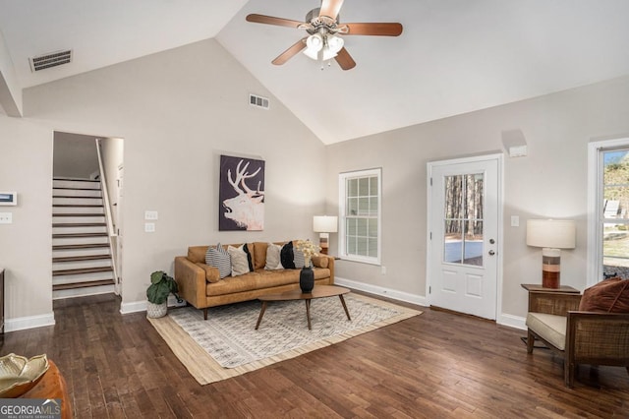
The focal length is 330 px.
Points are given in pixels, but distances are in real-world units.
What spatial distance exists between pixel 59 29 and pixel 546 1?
4.28 metres

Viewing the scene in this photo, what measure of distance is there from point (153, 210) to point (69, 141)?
11.8ft

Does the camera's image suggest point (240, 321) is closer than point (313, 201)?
Yes

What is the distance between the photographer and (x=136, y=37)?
377 centimetres

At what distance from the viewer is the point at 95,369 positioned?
2.83m

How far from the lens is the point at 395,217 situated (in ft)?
17.7

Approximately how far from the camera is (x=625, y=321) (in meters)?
2.60

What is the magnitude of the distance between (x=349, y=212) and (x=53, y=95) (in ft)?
15.2

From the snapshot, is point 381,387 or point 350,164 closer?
point 381,387

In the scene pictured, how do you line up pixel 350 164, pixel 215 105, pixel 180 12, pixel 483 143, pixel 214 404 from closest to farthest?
pixel 214 404 < pixel 180 12 < pixel 483 143 < pixel 215 105 < pixel 350 164

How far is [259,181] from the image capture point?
5.62 m

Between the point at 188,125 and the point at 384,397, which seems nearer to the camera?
the point at 384,397

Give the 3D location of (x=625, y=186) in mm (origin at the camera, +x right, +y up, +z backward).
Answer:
(3151, 234, -3355)

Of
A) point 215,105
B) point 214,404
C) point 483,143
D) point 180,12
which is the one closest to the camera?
point 214,404

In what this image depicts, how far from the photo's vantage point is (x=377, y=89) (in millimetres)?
4754

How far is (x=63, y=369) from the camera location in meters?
2.82

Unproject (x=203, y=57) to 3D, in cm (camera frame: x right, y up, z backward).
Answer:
(-168, 231, -504)

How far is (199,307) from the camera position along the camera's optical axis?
13.2 ft

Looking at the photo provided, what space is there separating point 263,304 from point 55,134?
5202 mm

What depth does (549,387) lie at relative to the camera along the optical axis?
2.63 metres

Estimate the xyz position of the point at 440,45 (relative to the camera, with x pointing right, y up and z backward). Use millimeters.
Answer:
(1428, 1851, -3746)

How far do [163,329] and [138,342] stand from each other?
1.30ft

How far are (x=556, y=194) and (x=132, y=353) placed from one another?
4763 mm
